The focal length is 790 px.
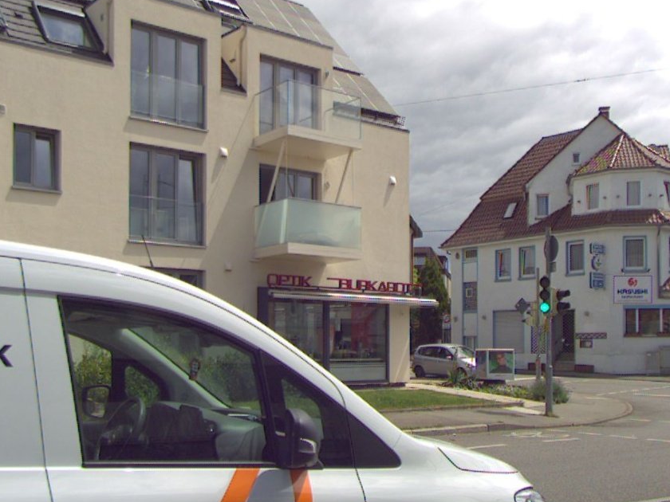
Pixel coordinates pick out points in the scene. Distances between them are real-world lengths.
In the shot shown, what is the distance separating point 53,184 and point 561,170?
3395 centimetres

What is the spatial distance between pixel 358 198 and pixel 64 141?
8552mm

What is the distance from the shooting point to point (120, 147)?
1802 centimetres

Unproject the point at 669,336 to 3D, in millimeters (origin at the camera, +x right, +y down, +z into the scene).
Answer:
(16733, 4208, 40186)

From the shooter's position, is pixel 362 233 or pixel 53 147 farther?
pixel 362 233

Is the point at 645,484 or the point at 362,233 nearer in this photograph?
the point at 645,484

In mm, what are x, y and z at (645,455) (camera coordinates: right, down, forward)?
(4371, 2785, 11116)

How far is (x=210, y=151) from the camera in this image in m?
19.6

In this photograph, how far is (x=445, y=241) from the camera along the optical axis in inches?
1935

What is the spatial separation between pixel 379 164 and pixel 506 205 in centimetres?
2783

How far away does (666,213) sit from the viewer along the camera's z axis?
135 feet

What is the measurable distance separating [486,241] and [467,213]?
2885 mm

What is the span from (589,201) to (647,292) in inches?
218

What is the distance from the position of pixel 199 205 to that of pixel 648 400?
13223 mm

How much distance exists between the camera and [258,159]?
20.7 metres

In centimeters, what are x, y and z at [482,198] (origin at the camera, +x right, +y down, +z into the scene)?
(900, -308, 4940)

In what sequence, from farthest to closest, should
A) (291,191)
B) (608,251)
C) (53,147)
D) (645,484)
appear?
(608,251) → (291,191) → (53,147) → (645,484)

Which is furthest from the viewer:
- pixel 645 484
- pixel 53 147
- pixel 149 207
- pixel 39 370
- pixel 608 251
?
pixel 608 251

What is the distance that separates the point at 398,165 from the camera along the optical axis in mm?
23654

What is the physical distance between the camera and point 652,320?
159 ft

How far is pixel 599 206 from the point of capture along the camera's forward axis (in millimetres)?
41925

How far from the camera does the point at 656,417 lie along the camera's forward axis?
1744 centimetres

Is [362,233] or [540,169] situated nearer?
[362,233]
